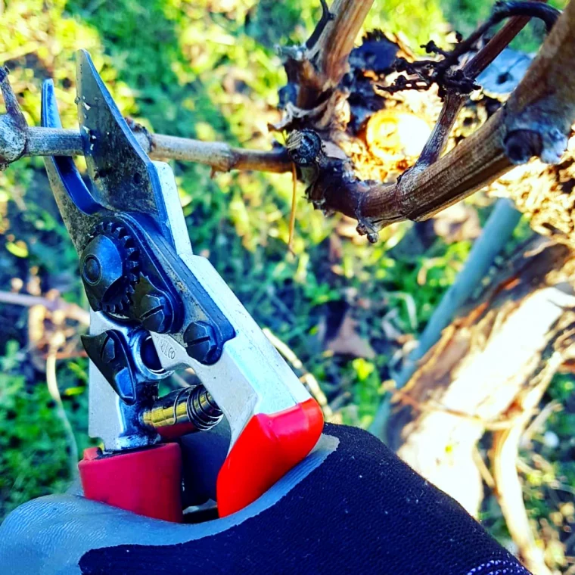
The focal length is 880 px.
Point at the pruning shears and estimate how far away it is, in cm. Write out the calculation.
Position in the image: (163, 331)
Opposite edges: (79, 54), (231, 512)
Span in the image = √((231 - 79)² + (512 - 54)²) = 483 px
True span ≈ 15.1 cm
Depth = focal length · true span / span in the image = 880 · 15.1 / 483 = 27.5 cm
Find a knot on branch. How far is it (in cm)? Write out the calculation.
Position in the image: (304, 147)
Opposite edges: (298, 130), (309, 165)
Span in the image = √((309 - 298)² + (165 - 130)²) = 37 px
True span ≈ 1.3 cm
Depth = focal length · true span / span in the image = 880 · 1.3 / 37 = 30.9 cm
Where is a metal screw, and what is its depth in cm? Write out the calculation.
Position in the image: (200, 342)
Opposite edges: (194, 321), (207, 362)
Span in the image = √((207 - 194)² + (362 - 321)²) = 43 px
True span ≈ 1.3 cm
Depth = focal length · true span / span in the image = 880 · 1.3 / 43 = 26.6 cm
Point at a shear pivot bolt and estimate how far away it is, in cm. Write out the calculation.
Position in the image: (156, 313)
Opposite edges: (150, 293), (161, 333)
Span in the image = √((161 - 150)² + (333 - 293)²) = 41 px
True span ≈ 1.2 cm
Depth = focal length · true span / span in the image = 880 · 1.2 / 41 = 25.8 cm
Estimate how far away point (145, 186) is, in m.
0.273
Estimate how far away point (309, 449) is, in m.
0.260
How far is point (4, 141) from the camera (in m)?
0.255
